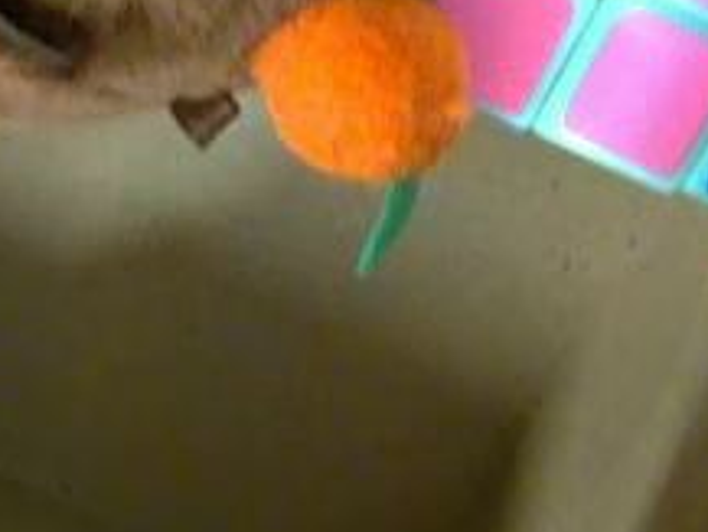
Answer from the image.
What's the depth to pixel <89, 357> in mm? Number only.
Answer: 203
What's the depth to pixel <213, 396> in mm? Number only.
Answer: 205
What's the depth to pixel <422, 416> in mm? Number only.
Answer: 204
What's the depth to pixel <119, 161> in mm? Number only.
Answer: 190
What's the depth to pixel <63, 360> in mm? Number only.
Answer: 204
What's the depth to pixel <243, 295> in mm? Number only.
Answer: 198
